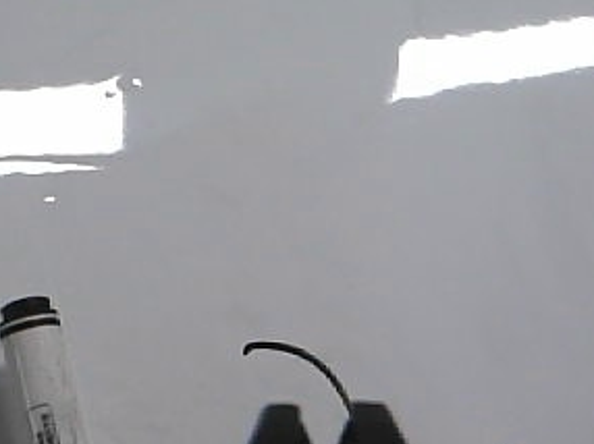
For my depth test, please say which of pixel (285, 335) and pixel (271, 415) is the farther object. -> pixel (285, 335)
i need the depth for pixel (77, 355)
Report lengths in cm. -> 29.3
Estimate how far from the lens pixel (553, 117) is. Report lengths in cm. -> 46.1
